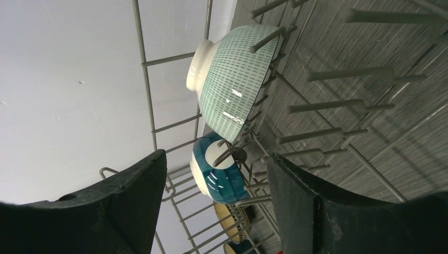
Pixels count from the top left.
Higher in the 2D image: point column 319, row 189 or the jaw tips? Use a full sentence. The jaw tips are higher in the 2D image.
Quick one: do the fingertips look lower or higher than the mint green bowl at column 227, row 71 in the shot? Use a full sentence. The fingertips are lower in the shot.
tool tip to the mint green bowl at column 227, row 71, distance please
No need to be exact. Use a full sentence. The gap from the gripper tips to the mint green bowl is around 0.07 m.
